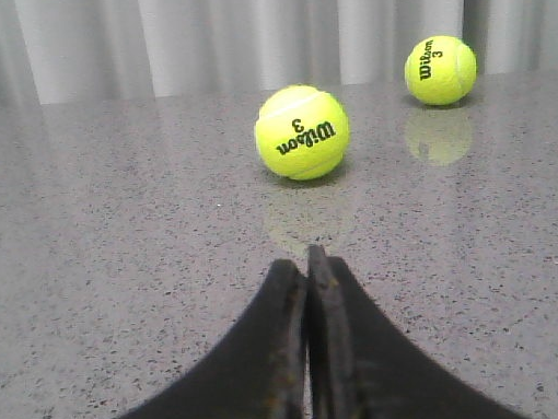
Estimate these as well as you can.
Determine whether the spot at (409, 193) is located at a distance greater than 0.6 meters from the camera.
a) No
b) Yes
a

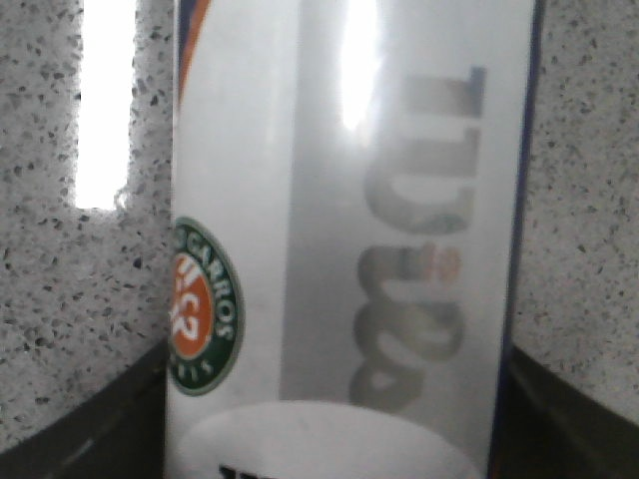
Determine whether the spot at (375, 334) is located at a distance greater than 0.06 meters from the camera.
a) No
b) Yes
b

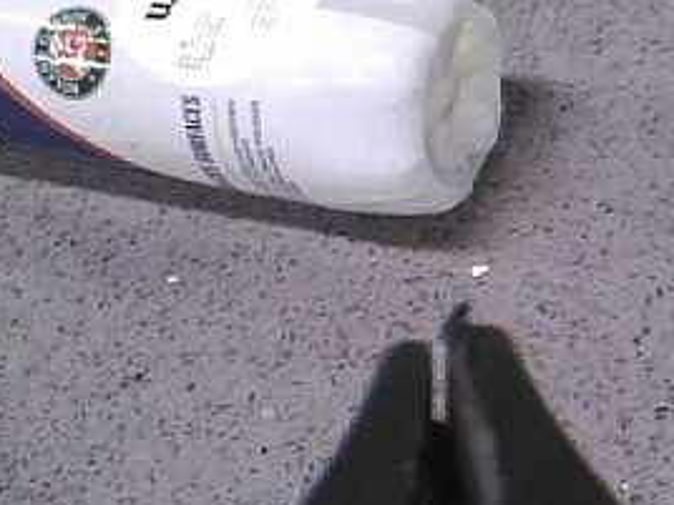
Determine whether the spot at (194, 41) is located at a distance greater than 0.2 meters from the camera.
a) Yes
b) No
a

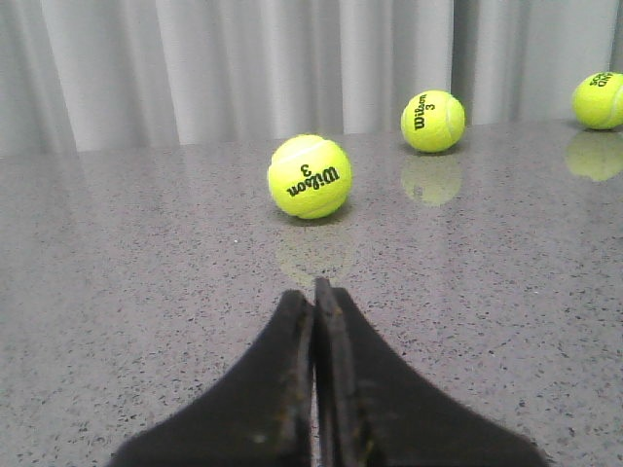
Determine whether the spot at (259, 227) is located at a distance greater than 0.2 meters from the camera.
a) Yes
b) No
a

